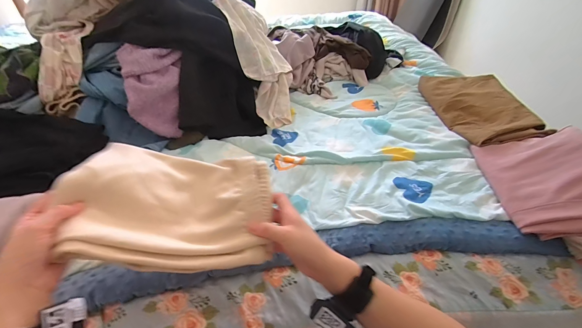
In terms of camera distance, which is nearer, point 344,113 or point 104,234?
point 104,234

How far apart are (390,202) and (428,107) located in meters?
0.453

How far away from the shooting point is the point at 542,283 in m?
0.503

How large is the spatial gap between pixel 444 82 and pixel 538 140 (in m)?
0.354

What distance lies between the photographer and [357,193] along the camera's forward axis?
2.028ft

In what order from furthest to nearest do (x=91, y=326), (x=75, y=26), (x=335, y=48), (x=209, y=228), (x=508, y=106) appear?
(x=335, y=48), (x=75, y=26), (x=508, y=106), (x=91, y=326), (x=209, y=228)

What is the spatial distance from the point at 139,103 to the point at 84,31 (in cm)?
34.2

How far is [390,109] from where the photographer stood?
919 mm

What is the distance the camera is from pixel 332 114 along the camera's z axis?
909 millimetres

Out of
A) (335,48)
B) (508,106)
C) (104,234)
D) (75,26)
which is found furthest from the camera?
(335,48)

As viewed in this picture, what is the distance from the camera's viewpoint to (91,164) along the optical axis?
1.295ft

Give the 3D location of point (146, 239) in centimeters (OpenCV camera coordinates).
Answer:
(-19.1, 9.9, 36.5)

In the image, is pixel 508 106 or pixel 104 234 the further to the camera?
pixel 508 106

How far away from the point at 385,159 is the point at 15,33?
1.552 metres

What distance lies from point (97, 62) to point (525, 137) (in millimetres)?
1118

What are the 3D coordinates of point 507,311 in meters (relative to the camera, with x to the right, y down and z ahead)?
(0.377, 0.257, 0.482)

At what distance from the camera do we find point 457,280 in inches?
19.71

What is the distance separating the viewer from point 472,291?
0.492 m

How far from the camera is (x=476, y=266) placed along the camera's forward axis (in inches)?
20.11

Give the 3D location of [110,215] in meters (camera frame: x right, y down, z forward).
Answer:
(-0.248, 0.071, 0.379)

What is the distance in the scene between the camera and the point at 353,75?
107.8cm

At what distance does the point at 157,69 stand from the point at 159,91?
0.216 feet

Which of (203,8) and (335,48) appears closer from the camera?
(203,8)
